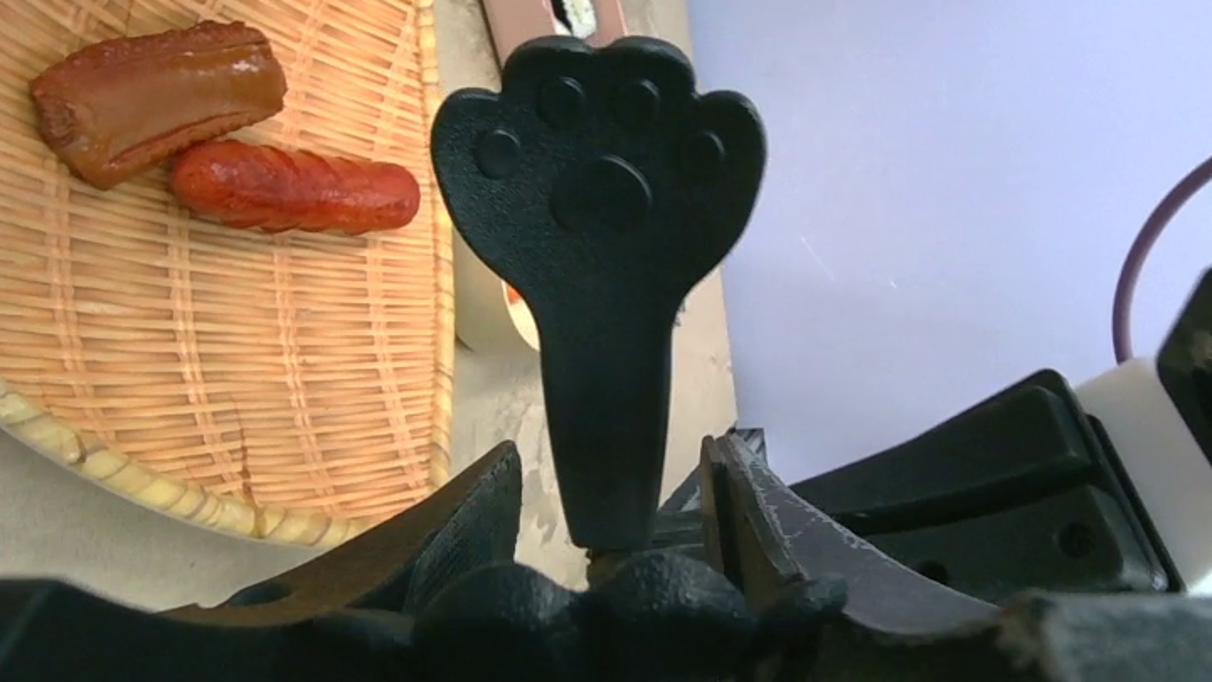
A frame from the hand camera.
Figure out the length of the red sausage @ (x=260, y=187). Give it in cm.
8.8cm end to end.

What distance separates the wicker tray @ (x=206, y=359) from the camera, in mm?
229mm or so.

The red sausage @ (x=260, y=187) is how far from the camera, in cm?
Roughly 22.5cm from the viewpoint.

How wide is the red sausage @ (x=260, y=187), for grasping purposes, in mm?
Looks like 26mm.

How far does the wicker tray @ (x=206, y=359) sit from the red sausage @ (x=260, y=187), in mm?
About 57mm.

